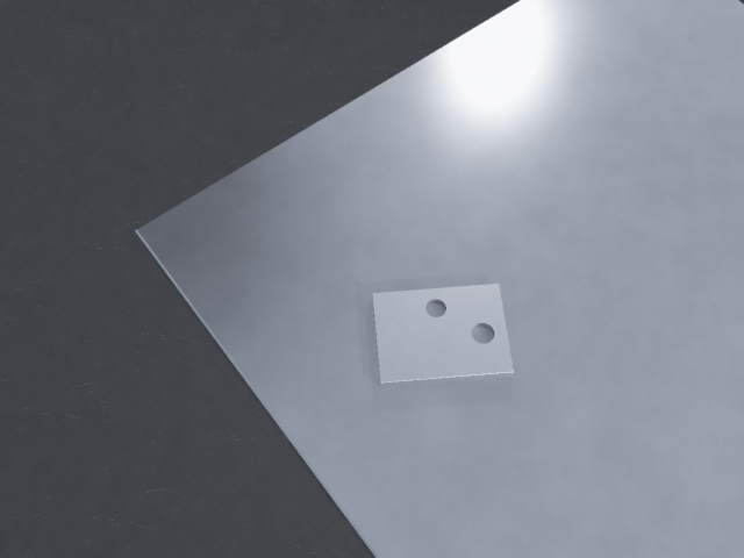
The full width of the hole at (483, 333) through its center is 2.0 cm.
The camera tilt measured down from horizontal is 62°.
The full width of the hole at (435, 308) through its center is 1.8 cm.
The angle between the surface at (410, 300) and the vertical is 90°.
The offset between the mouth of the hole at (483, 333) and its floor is 0.9 cm.
